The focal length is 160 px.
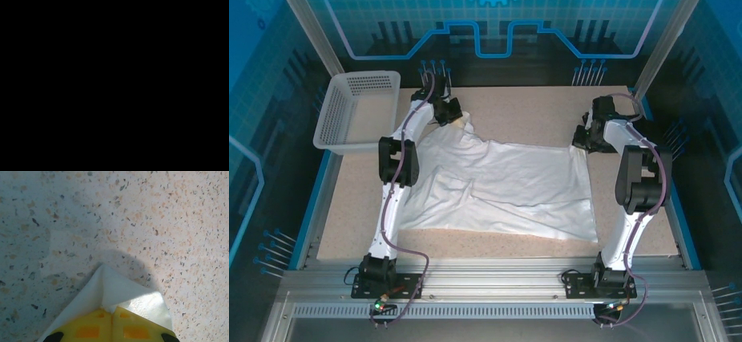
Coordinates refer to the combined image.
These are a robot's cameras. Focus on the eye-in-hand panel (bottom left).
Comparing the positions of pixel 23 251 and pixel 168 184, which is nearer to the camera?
pixel 23 251

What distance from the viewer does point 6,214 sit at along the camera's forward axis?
6.6 cm

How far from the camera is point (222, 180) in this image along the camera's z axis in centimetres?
14.9

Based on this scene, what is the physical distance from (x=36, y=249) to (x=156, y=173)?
92mm

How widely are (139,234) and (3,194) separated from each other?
0.076m

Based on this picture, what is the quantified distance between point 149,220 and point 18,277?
8.5 centimetres

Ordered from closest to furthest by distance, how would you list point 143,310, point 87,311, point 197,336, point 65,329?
point 65,329 → point 87,311 → point 143,310 → point 197,336

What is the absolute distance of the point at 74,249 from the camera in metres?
0.083

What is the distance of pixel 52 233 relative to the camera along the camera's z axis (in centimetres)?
7.6

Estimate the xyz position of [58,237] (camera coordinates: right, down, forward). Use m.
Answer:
(-0.028, -0.009, 0.078)

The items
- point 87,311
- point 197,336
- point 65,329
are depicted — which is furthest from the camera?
point 197,336

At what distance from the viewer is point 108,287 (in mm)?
93

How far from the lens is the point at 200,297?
5.97 inches

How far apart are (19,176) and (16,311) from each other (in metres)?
0.062

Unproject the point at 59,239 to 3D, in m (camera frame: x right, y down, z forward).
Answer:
(-0.028, -0.008, 0.078)

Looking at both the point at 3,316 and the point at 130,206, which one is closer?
the point at 3,316

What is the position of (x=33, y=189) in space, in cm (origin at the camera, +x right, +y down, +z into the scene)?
(-3.7, -3.1, 7.0)

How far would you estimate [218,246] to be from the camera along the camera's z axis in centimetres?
15.8

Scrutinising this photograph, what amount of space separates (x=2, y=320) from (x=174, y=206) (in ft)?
0.418

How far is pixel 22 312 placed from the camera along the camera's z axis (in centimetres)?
7.3

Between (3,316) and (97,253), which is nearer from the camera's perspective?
(3,316)

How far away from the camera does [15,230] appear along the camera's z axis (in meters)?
0.068
